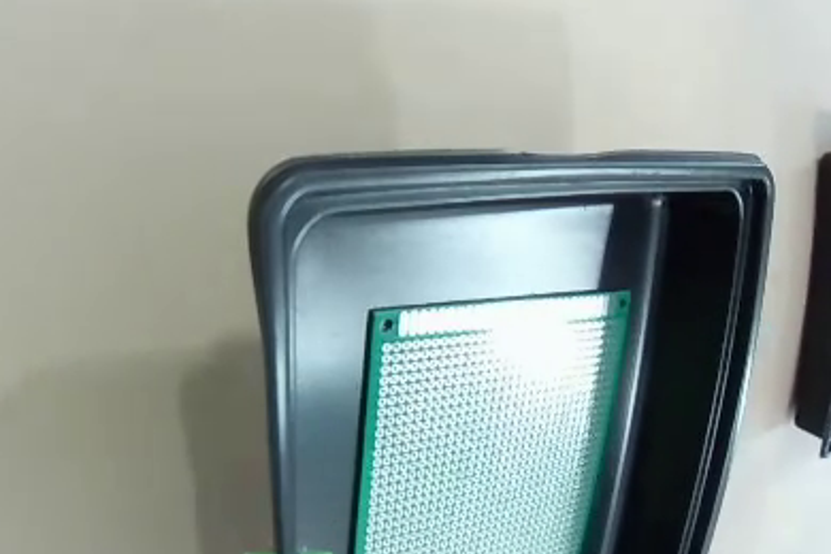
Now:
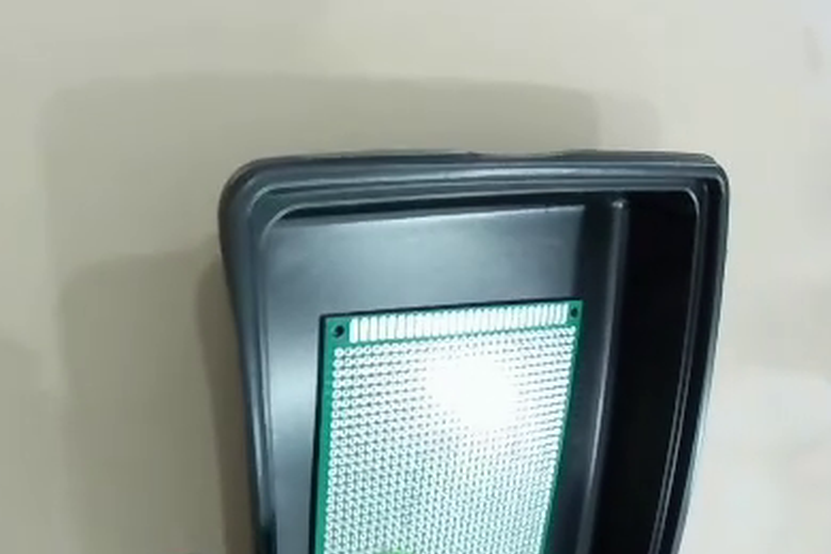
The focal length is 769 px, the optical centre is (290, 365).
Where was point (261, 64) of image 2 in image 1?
out of view
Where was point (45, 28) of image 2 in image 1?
out of view
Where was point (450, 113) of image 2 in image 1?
out of view
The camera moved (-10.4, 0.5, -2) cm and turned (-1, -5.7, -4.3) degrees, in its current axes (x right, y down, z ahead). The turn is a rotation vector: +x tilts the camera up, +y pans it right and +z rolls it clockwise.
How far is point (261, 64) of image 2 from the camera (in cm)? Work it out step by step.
In image 1: out of view, so can't triangulate
Depth ≈ 15.0 cm
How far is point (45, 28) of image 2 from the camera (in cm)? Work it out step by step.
In image 1: out of view, so can't triangulate
Depth ≈ 13.1 cm
